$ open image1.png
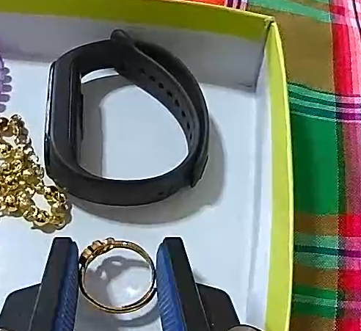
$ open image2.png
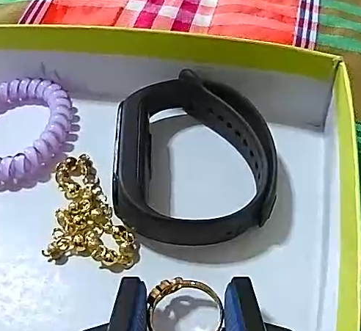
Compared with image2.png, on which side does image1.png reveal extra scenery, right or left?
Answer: right
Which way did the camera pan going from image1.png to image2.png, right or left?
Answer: left
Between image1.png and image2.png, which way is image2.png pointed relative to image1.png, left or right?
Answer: left
